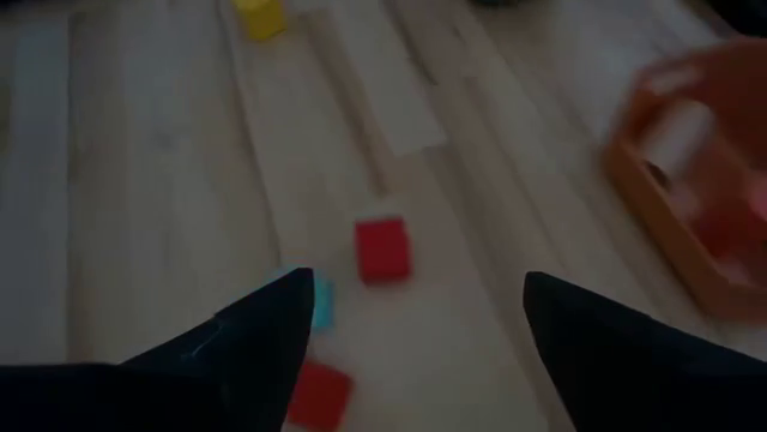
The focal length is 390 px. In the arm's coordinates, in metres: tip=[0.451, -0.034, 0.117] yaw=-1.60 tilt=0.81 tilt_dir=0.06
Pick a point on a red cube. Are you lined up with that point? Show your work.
Red cube: at (381, 251)
Spot straight below the gripper: (425, 347)
Offset right in the image ≈ -0.022 m
Offset up in the image ≈ 0.047 m
Image right, in the arm's axes = (cos(yaw), sin(yaw)) = (cos(-1.60), sin(-1.60)) = (-0.029, -1.000)
Image up, in the arm's axes = (-sin(yaw), cos(yaw)) = (1.000, -0.029)
Move = offset right × image right + offset up × image up = -0.022 × (-0.029, -1.000) + 0.047 × (1.000, -0.029) = (0.048, 0.021) m
Target = tip + move = (0.451, -0.034) + (0.048, 0.021) = (0.499, -0.013) m
Length of the move = √(0.048² + 0.021²) = 0.052 m
Lined up (within 0.02 m)? 0.052 ≥ 0.02, so no
